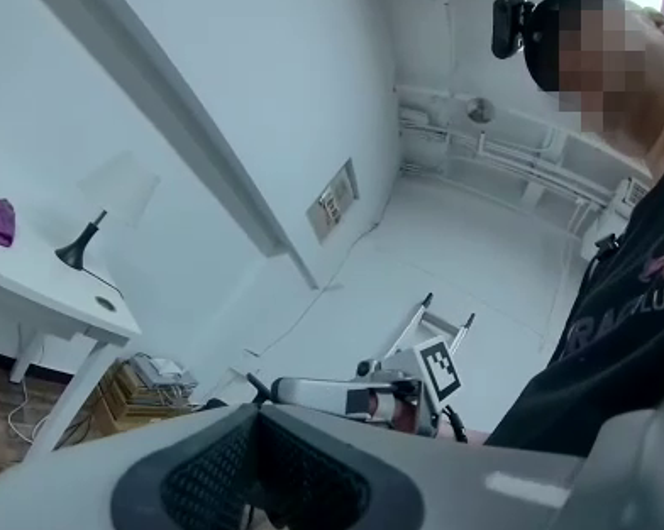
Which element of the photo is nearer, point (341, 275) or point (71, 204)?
point (71, 204)

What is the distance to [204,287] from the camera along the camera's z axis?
133.9cm

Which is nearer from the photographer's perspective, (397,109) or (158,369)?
(158,369)

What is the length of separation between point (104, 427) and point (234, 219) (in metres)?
1.295

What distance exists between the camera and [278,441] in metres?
0.085

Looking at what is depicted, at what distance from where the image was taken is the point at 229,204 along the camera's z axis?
49.72 inches

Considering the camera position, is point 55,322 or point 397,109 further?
point 397,109

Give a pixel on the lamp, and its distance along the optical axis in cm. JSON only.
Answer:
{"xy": [105, 202], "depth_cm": 47.1}

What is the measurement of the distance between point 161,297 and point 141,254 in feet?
0.926

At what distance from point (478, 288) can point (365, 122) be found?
1.562m

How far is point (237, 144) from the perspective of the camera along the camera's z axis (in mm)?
1009

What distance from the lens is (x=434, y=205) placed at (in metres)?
2.564

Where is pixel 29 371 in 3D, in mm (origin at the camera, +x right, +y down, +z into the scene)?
(-1300, 482, 563)

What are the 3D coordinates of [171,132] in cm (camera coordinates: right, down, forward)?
(-62.7, -57.3, 86.1)

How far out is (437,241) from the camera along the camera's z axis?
2387 millimetres

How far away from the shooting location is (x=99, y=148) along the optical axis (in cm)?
63.6

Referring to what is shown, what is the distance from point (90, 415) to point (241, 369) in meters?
1.204

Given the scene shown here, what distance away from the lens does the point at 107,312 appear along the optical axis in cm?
44.7
